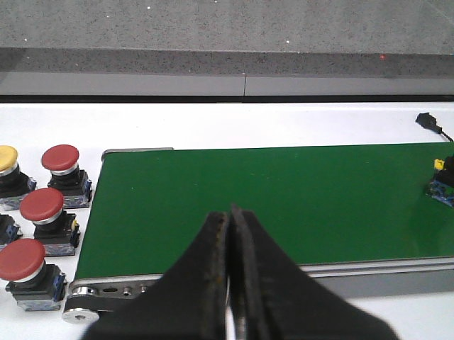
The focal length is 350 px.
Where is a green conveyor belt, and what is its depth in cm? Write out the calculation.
Pixel: (333, 203)
Opposite edges: (90, 216), (425, 195)
Apparent span = sqrt((425 - 90)^2 + (216 - 195)^2) = 336 px
Physical span ≈ 33.5 cm
Distance from the camera = focal length * physical span / apparent span = 350 * 33.5 / 336 = 34.9 cm
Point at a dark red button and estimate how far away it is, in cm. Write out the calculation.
Pixel: (23, 256)
Opposite edges: (22, 239), (22, 278)
Apparent span = 278 - 239 = 39 px
Physical span ≈ 3.5 cm
Distance from the camera = focal length * physical span / apparent span = 350 * 3.5 / 39 = 31.4 cm
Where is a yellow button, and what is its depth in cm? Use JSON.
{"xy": [8, 154], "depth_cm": 37.3}
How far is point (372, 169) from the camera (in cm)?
38.7
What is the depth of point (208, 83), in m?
0.563
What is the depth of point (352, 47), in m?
0.539
